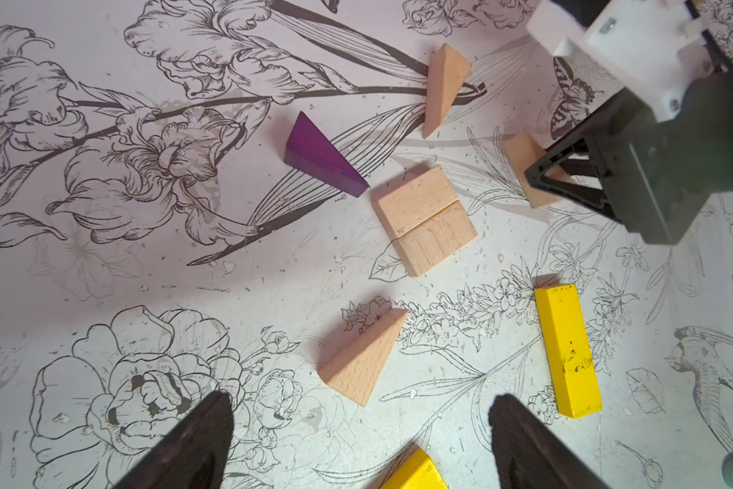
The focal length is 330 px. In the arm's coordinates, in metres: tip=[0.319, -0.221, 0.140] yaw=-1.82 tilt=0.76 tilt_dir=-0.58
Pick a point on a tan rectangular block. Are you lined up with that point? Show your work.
Tan rectangular block: at (433, 241)
Spot straight below the gripper: (305, 355)
Offset right in the picture ≈ 0.088 m
Offset up in the picture ≈ 0.072 m
Picture right, in the arm's axes = (cos(yaw), sin(yaw)) = (cos(-1.82), sin(-1.82)) = (-0.247, -0.969)
Picture up, in the arm's axes = (-sin(yaw), cos(yaw)) = (0.969, -0.247)
Move = offset right × picture right + offset up × picture up = 0.088 × (-0.247, -0.969) + 0.072 × (0.969, -0.247) = (0.048, -0.103) m
Target = tip + move = (0.319, -0.221) + (0.048, -0.103) = (0.367, -0.324) m
Distance to move = √(0.048² + (-0.103)²) = 0.114 m
Lined up (within 0.02 m)? 0.114 ≥ 0.02, so no
